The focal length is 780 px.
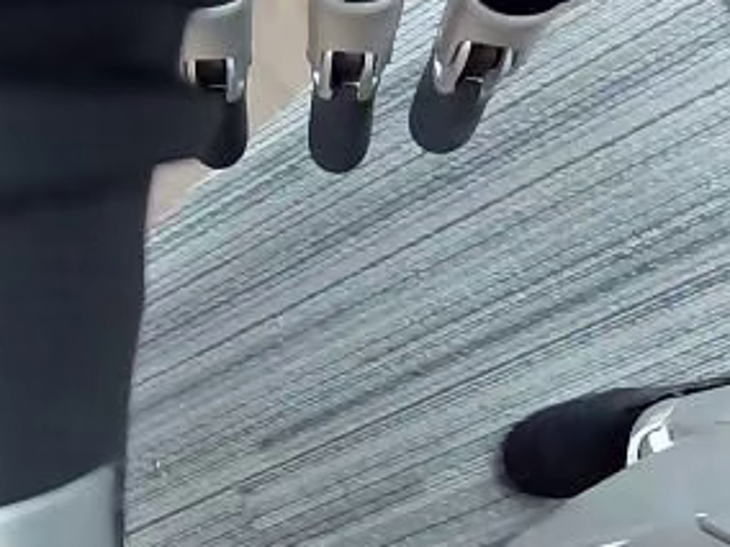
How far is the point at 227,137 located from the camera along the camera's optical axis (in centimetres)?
18.8

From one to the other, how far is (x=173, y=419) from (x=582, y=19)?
0.464m

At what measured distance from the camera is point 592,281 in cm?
61.8

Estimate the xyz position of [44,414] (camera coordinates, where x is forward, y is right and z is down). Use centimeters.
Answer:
(4.9, -2.2, 1.0)

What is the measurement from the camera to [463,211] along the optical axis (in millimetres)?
649

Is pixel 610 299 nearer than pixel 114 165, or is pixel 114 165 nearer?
pixel 114 165

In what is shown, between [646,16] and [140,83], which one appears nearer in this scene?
[140,83]

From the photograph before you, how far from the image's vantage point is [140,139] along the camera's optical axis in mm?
51

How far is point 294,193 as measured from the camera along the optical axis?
2.233 ft

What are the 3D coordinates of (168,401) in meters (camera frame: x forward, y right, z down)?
(0.663, -0.174, 0.114)

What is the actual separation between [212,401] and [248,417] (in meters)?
0.036

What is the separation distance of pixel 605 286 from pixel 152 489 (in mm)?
402

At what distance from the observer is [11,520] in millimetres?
48

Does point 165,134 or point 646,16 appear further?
point 646,16

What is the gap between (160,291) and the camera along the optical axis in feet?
2.251

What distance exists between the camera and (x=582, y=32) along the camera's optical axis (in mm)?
660

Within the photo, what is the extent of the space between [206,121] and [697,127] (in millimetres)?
621

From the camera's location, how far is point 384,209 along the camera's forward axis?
66.2 cm

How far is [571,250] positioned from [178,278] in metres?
0.326

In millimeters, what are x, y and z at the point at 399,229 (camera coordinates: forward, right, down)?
(656, 26, -35)
